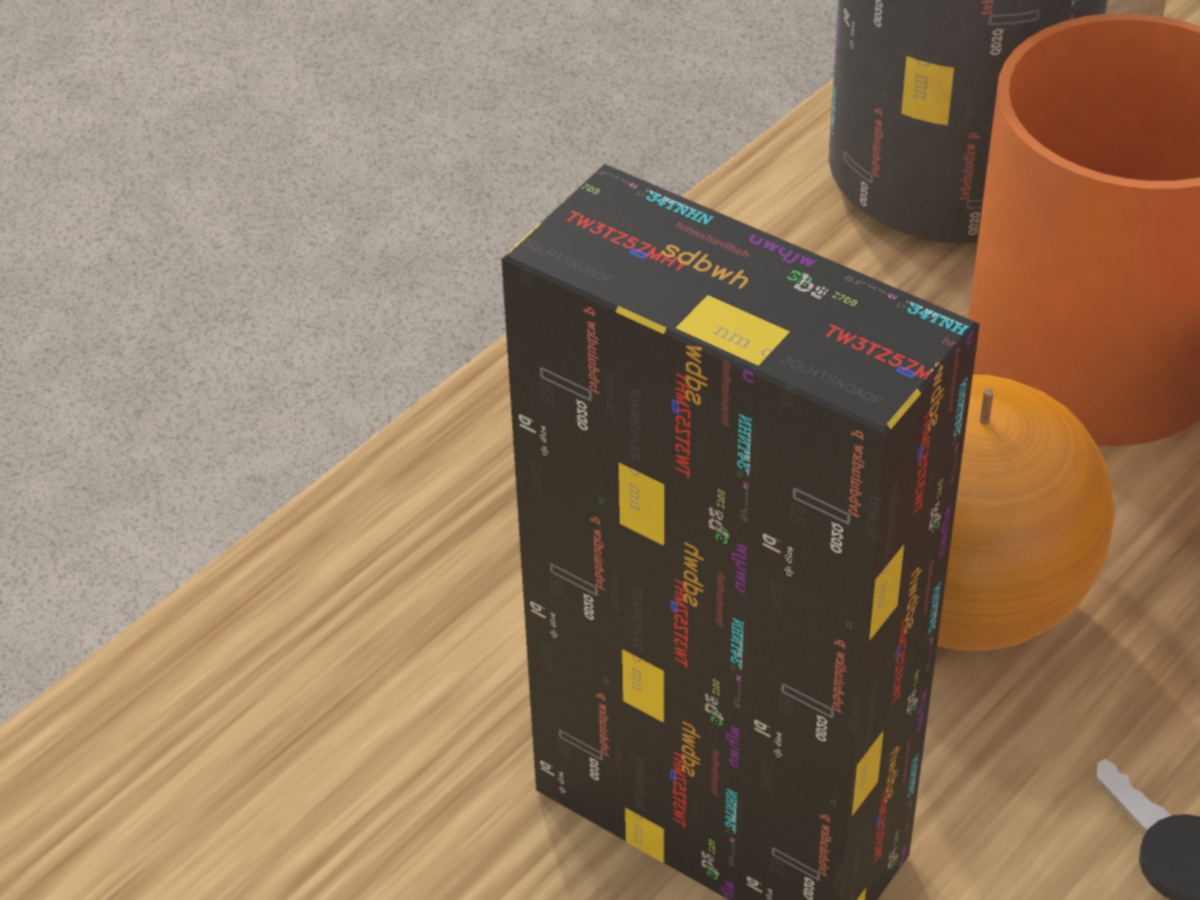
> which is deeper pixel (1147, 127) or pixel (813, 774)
pixel (1147, 127)
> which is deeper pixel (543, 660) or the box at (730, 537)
pixel (543, 660)
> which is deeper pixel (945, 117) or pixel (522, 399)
pixel (945, 117)
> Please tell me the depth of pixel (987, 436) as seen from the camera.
576 mm
